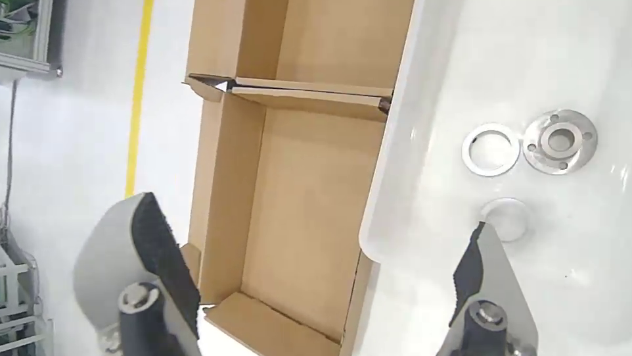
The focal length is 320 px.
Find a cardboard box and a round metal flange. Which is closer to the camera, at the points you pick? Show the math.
Cardboard box: pixel (301, 21), depth ~ 40.6 cm
Round metal flange: pixel (560, 139), depth ~ 26.1 cm
Compare the depths: 26.1 < 40.6
Answer: round metal flange
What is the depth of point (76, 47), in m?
2.178
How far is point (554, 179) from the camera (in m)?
0.277
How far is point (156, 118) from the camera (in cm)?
173.2
